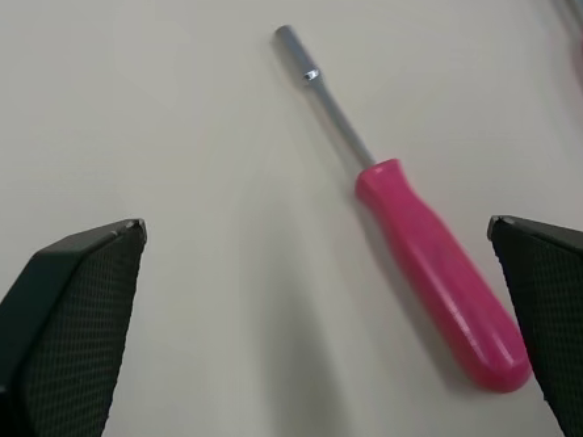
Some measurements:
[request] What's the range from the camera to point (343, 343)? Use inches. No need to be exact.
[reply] 7
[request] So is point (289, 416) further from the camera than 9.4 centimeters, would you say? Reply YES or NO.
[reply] YES.
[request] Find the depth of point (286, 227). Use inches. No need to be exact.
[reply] 8
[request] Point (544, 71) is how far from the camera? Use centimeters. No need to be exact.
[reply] 23
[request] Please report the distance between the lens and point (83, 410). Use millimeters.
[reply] 71
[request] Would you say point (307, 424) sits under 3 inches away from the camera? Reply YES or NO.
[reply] NO.
